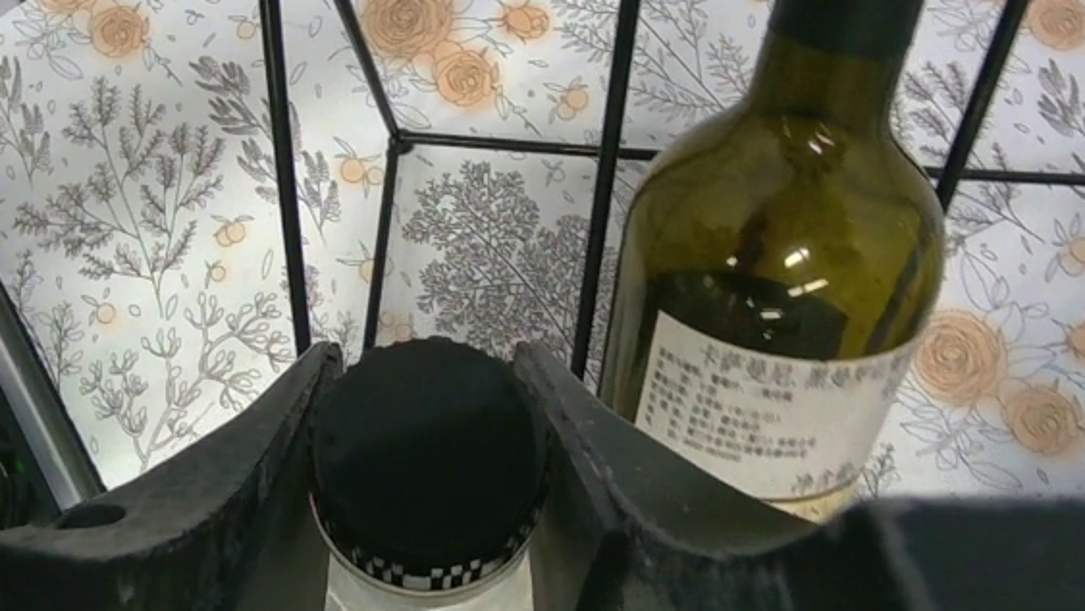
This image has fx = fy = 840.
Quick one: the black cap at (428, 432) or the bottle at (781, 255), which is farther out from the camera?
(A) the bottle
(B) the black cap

A

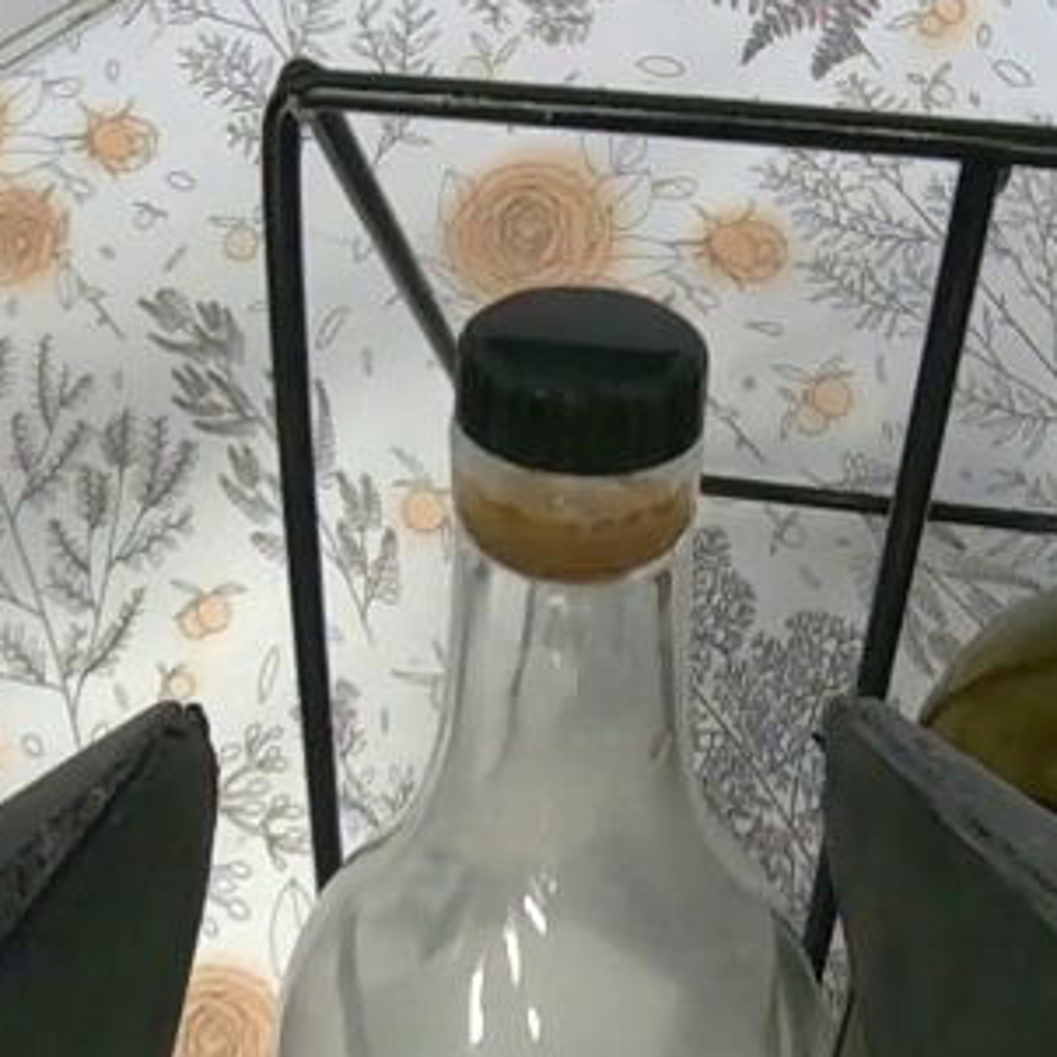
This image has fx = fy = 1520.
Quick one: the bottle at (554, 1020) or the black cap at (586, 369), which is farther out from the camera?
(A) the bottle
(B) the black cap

A

